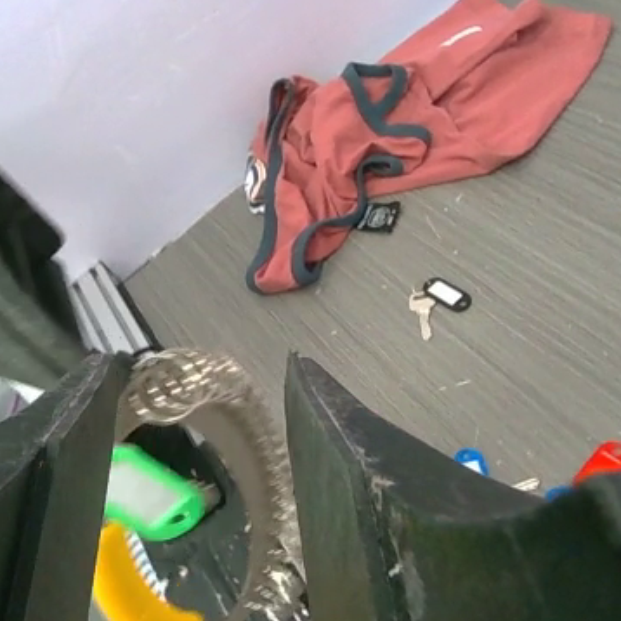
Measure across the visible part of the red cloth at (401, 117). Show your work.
True span ~ 37.3 cm
Endpoints: (266, 200), (574, 12)
Span in the image = sqrt((574 - 266)**2 + (200 - 12)**2) = 361 px
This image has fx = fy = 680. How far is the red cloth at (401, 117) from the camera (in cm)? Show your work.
Depth = focal length * true span / span in the image = 680 * 37.3 / 361 = 70.3 cm
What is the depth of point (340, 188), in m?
0.71
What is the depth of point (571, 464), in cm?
48.3
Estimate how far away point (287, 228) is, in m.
0.73
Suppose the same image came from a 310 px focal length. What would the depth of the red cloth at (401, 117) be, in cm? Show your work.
Depth = focal length * true span / span in the image = 310 * 37.3 / 361 = 32.0 cm
